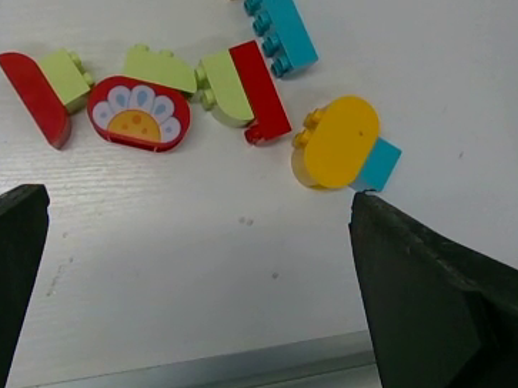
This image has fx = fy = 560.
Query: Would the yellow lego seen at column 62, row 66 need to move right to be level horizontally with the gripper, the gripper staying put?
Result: Yes.
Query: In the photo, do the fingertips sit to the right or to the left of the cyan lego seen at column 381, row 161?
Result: Left.
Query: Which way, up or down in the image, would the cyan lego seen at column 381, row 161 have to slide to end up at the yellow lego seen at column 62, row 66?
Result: Up.
